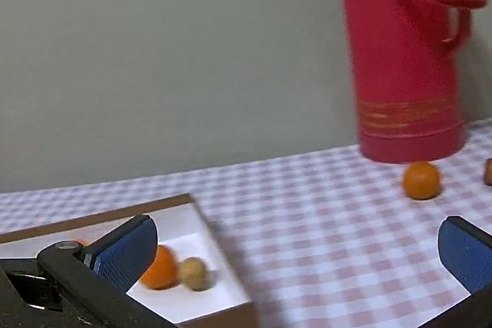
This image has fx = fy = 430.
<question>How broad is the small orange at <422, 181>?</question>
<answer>41 mm</answer>
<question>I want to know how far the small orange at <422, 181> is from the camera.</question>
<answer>426 mm</answer>
